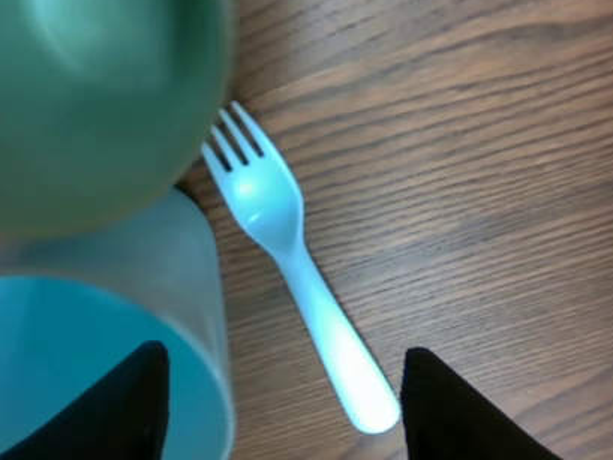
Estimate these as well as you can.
To withdraw sideways from the cup at column 3, row 345, should the gripper move to the left or to the right?
Right.

Which way should the gripper move sideways to get away from the teal bowl at column 20, row 41, left or right?
Right.

Determine whether a 10 cm forward translation of the gripper leaves the fingertips short of the point level with the teal bowl at column 20, row 41.
No.

Would a 6.9 cm forward shift leave the gripper's fingertips short of the cup at column 3, row 345?
No.

For reaching the cup at column 3, row 345, does the teal bowl at column 20, row 41 go up or down in the picture?
Down.

